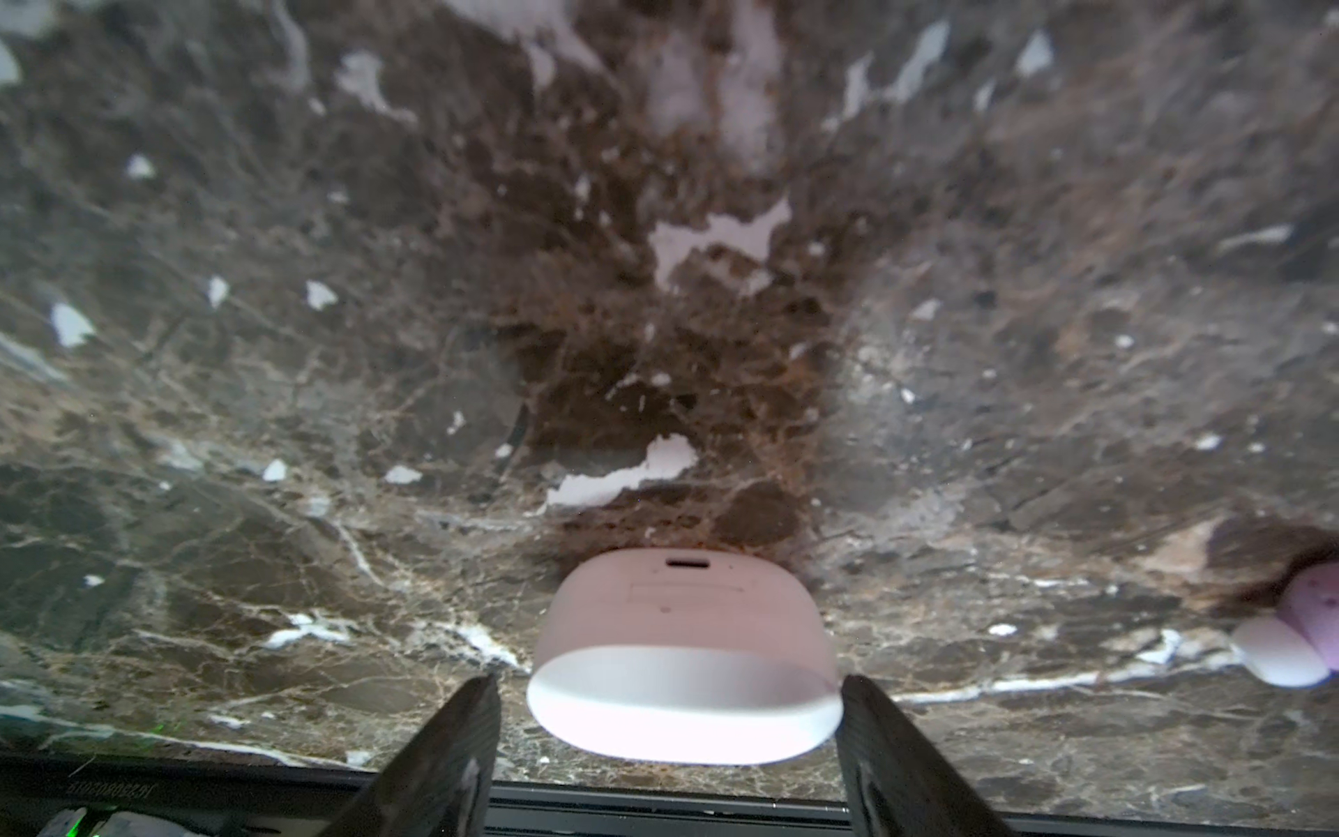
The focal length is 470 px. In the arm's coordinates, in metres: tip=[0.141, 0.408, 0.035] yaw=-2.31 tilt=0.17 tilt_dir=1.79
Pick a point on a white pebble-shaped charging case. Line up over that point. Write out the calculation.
White pebble-shaped charging case: pixel (681, 653)
Spot straight below the gripper: (658, 702)
Offset right in the picture ≈ 0.005 m
Offset up in the picture ≈ 0.023 m
Picture right, in the arm's axes = (cos(yaw), sin(yaw)) = (cos(-2.31), sin(-2.31)) = (-0.674, -0.739)
Picture up, in the arm's axes = (-sin(yaw), cos(yaw)) = (0.739, -0.674)
Move = offset right × picture right + offset up × picture up = 0.005 × (-0.674, -0.739) + 0.023 × (0.739, -0.674) = (0.014, -0.019) m
Target = tip + move = (0.141, 0.408) + (0.014, -0.019) = (0.155, 0.389) m
Distance to move = √(0.014² + (-0.019)²) = 0.024 m
Lined up already (within 0.02 m)? 0.024 ≥ 0.02, so no
